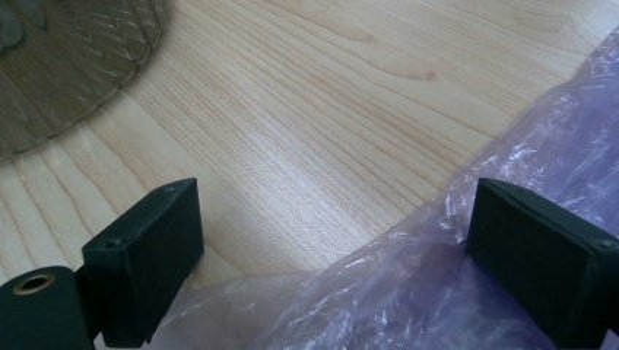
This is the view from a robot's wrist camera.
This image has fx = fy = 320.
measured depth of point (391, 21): 15 cm
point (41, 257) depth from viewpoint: 10 cm
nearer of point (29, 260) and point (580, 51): point (29, 260)
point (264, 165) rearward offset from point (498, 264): 4 cm
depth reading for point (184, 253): 8 cm
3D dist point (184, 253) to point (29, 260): 6 cm
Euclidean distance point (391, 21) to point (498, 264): 12 cm
